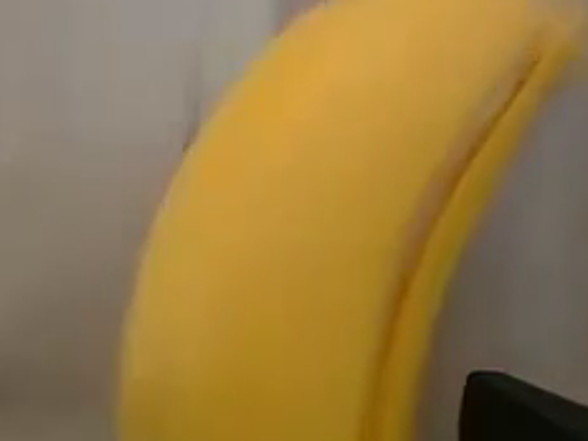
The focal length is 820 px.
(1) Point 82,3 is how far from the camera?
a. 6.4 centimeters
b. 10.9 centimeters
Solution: b
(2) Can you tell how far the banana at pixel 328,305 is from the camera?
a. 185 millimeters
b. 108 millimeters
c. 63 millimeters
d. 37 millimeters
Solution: b
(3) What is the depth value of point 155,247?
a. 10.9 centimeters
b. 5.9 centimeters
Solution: a
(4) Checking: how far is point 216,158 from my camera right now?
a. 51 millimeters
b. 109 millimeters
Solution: b
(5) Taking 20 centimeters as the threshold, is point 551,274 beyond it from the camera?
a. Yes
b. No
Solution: b
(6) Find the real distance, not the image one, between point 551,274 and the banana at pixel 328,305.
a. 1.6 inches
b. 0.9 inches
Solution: a
